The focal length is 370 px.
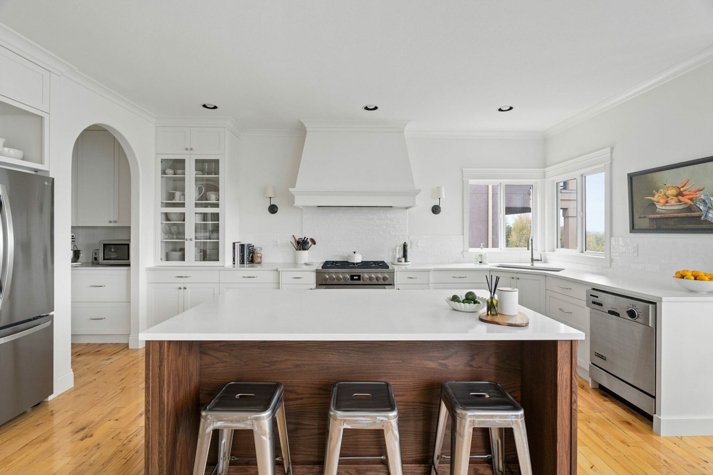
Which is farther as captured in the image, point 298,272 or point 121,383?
point 298,272

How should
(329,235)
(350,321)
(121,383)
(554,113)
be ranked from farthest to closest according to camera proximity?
1. (329,235)
2. (554,113)
3. (121,383)
4. (350,321)

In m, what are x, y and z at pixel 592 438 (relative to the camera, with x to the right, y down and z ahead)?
(1.47, 1.25, 2.32)

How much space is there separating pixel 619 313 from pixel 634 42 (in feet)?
6.17

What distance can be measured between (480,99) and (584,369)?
8.74 feet

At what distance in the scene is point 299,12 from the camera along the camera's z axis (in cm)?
221

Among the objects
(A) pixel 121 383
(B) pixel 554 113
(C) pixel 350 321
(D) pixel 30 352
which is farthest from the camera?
(B) pixel 554 113

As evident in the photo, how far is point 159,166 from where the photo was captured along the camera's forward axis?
14.1ft

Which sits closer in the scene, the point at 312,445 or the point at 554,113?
the point at 312,445

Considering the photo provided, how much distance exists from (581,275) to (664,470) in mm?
1819

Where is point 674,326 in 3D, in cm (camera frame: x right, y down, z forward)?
(203, 57, 237)

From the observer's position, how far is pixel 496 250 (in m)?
4.91

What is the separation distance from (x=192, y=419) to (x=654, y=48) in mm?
3702

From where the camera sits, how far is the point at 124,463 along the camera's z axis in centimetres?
205

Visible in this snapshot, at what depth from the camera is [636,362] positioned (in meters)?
2.56

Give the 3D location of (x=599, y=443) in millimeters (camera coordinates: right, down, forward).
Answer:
(1478, 1254, 2264)

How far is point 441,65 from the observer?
288cm

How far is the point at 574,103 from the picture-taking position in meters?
3.71

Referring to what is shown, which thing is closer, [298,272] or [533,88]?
[533,88]

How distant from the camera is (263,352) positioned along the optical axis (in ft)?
6.14

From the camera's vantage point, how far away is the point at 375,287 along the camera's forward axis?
164 inches

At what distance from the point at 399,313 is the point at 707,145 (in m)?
2.66

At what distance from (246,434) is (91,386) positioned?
2025 mm
